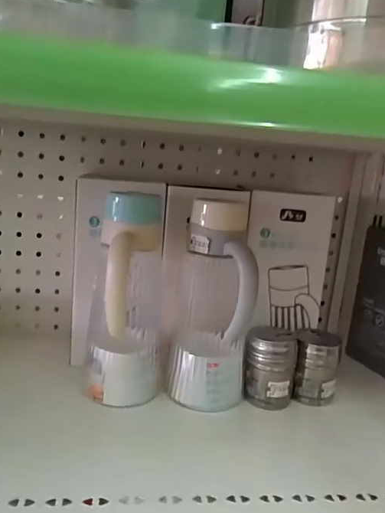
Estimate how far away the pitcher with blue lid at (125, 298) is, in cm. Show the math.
Edge pixels: (126, 191), (121, 407)
Real span ~ 20.9 cm
Span in pixels = sqrt((126 - 121)**2 + (407 - 191)**2) = 216 px
Focal length ~ 430 px
Depth = focal length * real span / span in pixels = 430 * 20.9 / 216 = 41.6 cm
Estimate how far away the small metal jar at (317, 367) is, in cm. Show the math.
Edge pixels: (320, 329), (315, 405)
Real span ~ 8.1 cm
Span in pixels = sqrt((320 - 315)**2 + (405 - 329)**2) = 76 px
Depth = focal length * real span / span in pixels = 430 * 8.1 / 76 = 45.8 cm
